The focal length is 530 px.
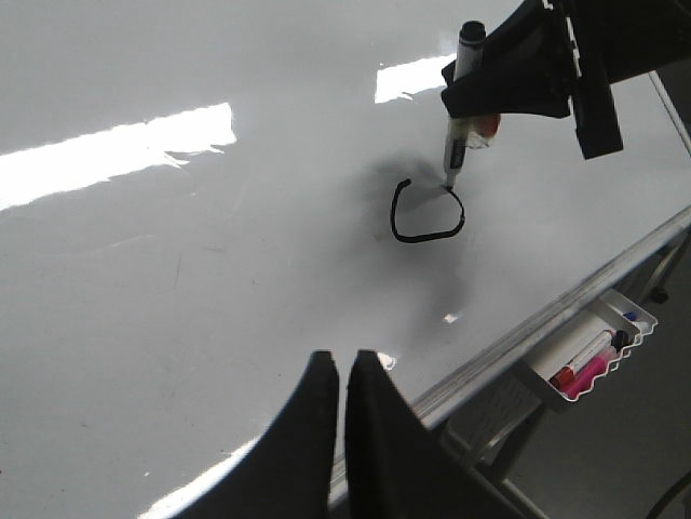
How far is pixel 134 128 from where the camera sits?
10.64 inches

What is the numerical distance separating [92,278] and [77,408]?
0.055m

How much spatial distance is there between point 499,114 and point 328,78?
0.114 meters

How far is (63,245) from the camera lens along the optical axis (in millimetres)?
235

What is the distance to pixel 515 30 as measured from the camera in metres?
0.302

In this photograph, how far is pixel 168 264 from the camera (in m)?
0.259

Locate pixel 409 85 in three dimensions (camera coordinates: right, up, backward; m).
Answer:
(0.048, 0.115, -0.404)

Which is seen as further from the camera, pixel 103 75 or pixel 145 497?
pixel 103 75

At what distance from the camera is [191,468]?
23.7 centimetres

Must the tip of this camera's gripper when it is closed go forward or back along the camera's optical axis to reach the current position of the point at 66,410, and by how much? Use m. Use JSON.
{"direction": "forward", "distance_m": 0.102}

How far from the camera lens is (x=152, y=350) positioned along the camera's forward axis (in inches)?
9.55

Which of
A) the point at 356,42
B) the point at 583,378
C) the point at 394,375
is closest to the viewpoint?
the point at 394,375

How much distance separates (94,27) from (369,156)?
0.576ft

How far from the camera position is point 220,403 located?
9.92 inches

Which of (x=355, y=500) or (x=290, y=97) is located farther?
(x=290, y=97)

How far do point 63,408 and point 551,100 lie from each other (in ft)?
0.925

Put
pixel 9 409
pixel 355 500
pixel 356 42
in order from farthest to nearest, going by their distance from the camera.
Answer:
pixel 356 42 > pixel 9 409 > pixel 355 500

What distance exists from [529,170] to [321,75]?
213 mm

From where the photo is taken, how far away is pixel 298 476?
6.9 cm

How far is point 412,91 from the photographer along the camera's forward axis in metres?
0.405

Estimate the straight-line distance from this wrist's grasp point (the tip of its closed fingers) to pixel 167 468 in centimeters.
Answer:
15.4

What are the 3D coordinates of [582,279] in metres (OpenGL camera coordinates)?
(0.206, -0.036, -0.467)

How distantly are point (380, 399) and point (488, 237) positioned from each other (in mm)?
336

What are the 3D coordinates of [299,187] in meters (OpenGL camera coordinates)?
(-0.028, 0.030, -0.318)

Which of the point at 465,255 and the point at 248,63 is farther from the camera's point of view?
the point at 465,255

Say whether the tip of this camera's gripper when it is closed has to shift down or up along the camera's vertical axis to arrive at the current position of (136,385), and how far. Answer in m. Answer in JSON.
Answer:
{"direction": "down", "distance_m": 0.031}

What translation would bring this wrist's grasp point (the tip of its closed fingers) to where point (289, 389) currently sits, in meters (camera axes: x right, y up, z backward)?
(-0.029, -0.045, -0.159)
